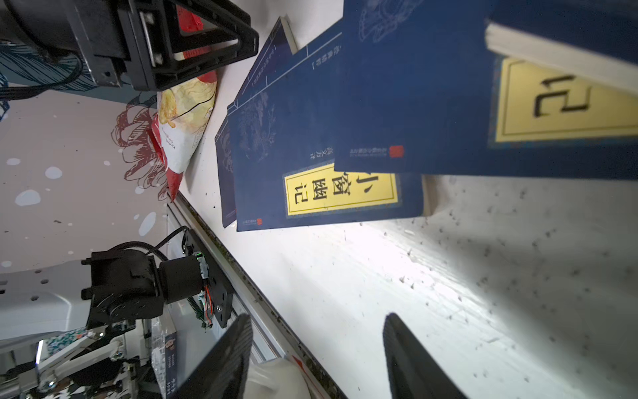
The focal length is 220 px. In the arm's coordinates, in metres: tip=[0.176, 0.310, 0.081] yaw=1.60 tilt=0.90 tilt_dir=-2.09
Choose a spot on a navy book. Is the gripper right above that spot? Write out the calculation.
Navy book: pixel (291, 189)
Spot straight below the gripper: (398, 279)
Offset right in the picture ≈ -0.082 m
Offset up in the picture ≈ 0.052 m
Picture right, in the arm's axes = (cos(yaw), sin(yaw)) = (cos(1.60), sin(1.60)) = (-0.029, 1.000)
Picture up, in the arm's axes = (-sin(yaw), cos(yaw)) = (-1.000, -0.029)
Move = offset right × picture right + offset up × picture up = -0.082 × (-0.029, 1.000) + 0.052 × (-1.000, -0.029) = (-0.050, -0.084) m
New position = tip + move = (0.176, 0.310) + (-0.050, -0.084) = (0.126, 0.226) m
Distance to move = √((-0.050)² + (-0.084)²) = 0.098 m
Lined up (within 0.02 m)? 0.098 ≥ 0.02, so no
